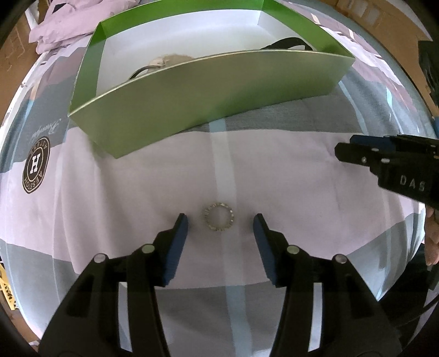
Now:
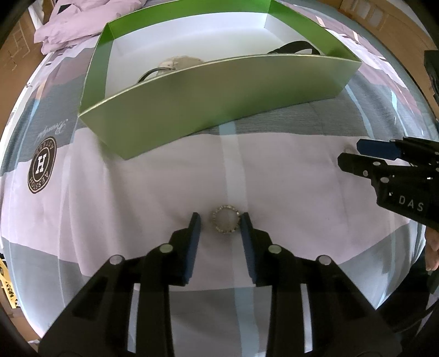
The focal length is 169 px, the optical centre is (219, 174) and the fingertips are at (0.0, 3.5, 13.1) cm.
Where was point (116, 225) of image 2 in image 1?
[107, 223]
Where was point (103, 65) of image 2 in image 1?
[95, 63]
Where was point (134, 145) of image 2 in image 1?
[124, 144]
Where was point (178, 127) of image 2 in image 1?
[169, 124]
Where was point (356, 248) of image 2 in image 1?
[351, 245]
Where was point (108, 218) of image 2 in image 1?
[99, 216]
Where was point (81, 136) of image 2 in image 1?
[73, 135]
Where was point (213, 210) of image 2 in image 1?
[206, 207]
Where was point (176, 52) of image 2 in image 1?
[166, 50]
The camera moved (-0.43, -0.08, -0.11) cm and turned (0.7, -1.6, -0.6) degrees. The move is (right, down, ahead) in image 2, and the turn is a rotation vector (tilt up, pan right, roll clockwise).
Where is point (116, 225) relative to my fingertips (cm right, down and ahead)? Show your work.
Match in image 1: (107, 223)
Lens distortion: too large to triangulate
Depth ≈ 11.3 cm
Right of the camera ≈ -8.3 cm
Down from the camera ≈ 4.1 cm
Offset = (right, down, depth) - fingertips = (-8.3, 4.1, 11.3) - (0.0, 3.5, 13.1) = (-8.3, 0.6, -1.8) cm
Would closing now pinch that exact spot? no
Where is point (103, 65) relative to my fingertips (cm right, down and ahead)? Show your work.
Match in image 1: (95, 63)
Lens distortion: too large to triangulate
Depth ≈ 11.9 cm
Right of the camera ≈ -12.3 cm
Down from the camera ≈ -11.6 cm
Offset = (right, down, depth) - fingertips = (-12.3, -11.6, 11.9) - (0.0, 3.5, 13.1) = (-12.3, -15.1, -1.2) cm
Would closing now pinch that exact spot? no
